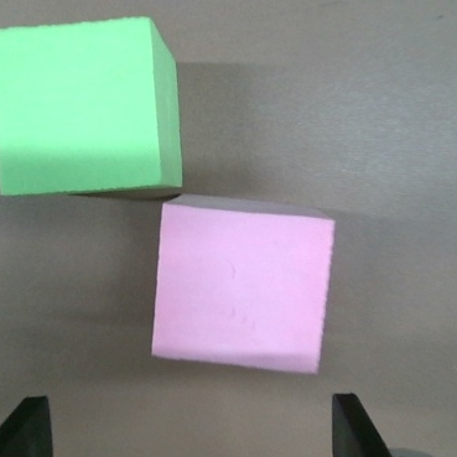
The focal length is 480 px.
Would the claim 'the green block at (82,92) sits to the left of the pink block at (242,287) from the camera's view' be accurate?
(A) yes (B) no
(A)
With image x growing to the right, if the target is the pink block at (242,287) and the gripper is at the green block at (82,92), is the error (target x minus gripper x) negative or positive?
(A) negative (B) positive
(B)
